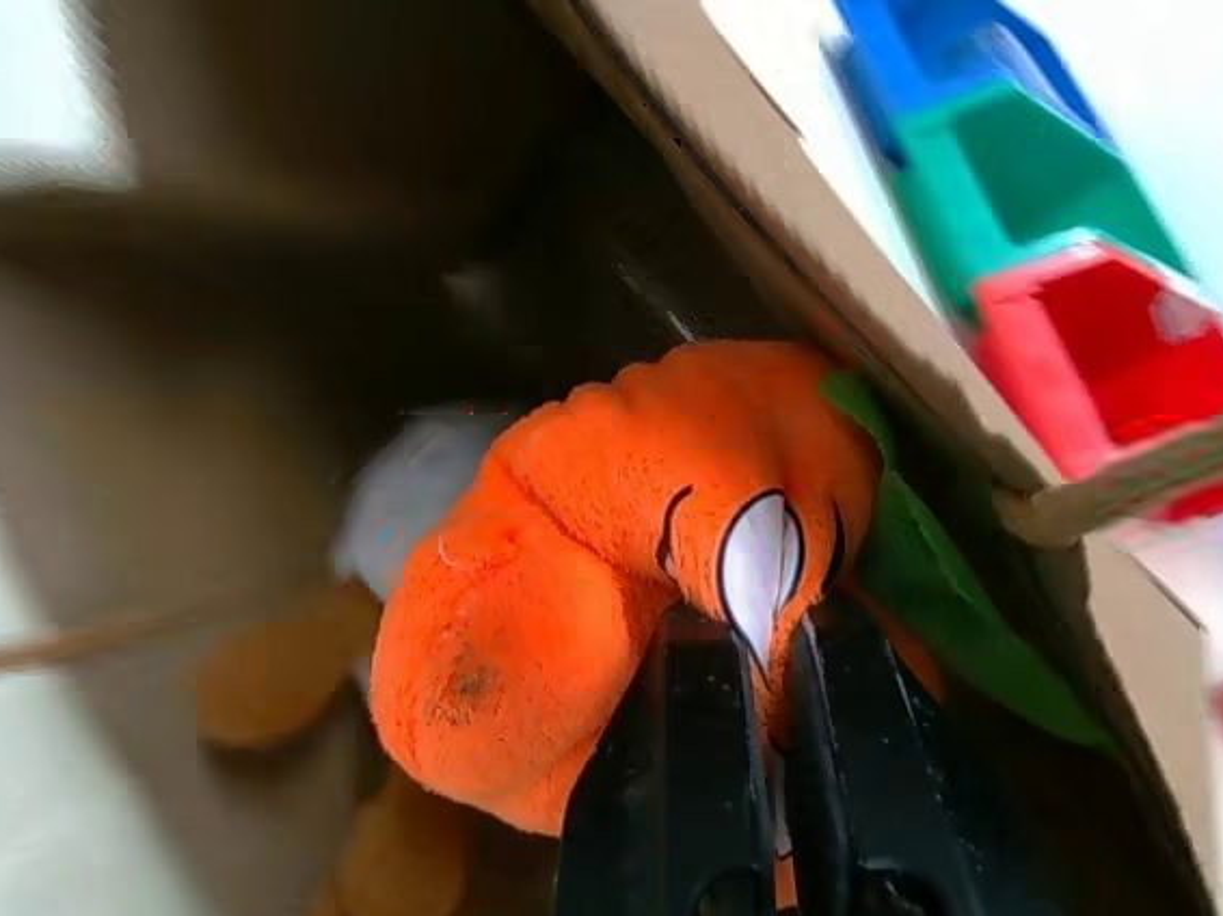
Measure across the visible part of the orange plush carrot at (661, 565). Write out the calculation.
Physical size ≈ 6.4 cm
Edges: (373, 706), (878, 459)
Size in pixels = √((878 - 373)² + (706 - 459)²) = 562 px
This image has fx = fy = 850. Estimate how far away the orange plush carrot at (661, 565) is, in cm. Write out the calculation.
Distance = focal length × physical size / size in pixels = 850 × 6.4 / 562 = 9.7 cm
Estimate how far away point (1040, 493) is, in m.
0.076
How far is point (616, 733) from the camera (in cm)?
7.1
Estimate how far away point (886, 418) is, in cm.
9.7
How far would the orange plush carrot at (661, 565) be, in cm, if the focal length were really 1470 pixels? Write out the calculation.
Distance = focal length × physical size / size in pixels = 1470 × 6.4 / 562 = 16.7 cm
